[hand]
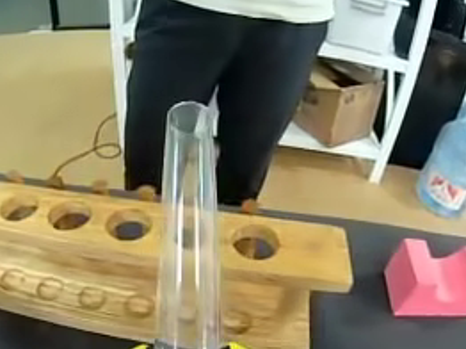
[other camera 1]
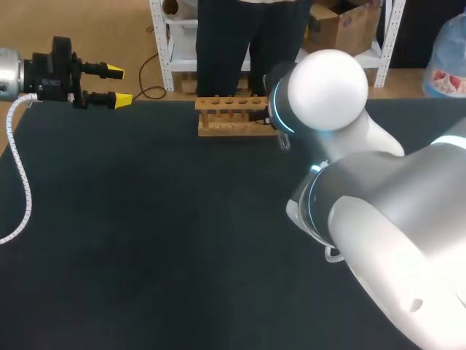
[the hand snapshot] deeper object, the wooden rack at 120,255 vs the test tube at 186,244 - the wooden rack
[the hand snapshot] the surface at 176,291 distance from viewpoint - 4.5 inches
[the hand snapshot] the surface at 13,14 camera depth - 112.7 inches
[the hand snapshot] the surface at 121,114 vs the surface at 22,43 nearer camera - the surface at 121,114
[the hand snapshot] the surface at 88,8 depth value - 113.0 inches
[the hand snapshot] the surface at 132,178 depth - 33.4 inches
